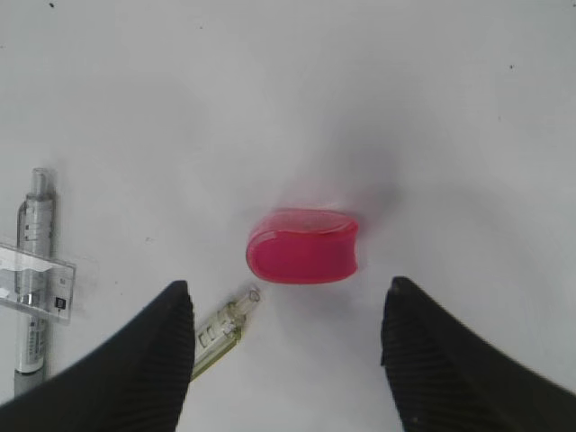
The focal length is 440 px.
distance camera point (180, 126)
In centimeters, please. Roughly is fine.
Around 18 cm.
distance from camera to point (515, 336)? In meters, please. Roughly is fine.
Point (515, 336) sits about 0.18 m away.
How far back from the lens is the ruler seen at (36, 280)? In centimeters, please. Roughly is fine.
19 cm or so.
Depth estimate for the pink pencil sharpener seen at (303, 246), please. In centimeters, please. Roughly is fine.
About 15 cm.
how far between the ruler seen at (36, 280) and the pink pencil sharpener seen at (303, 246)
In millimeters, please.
126 mm
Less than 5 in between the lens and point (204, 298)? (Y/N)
N
